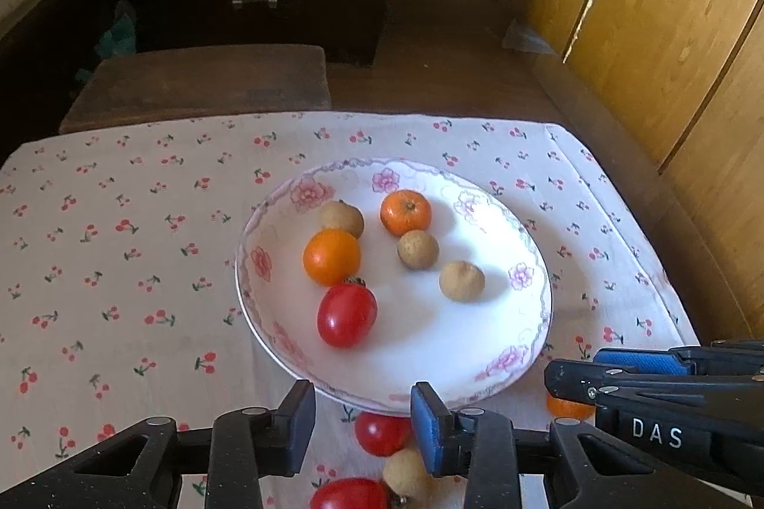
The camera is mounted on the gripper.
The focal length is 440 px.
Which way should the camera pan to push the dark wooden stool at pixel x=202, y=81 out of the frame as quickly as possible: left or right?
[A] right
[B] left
[A] right
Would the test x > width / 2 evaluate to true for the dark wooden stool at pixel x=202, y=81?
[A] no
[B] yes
[A] no
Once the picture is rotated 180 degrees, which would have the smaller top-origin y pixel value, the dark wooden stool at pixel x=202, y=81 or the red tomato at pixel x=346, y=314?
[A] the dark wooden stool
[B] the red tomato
[B] the red tomato
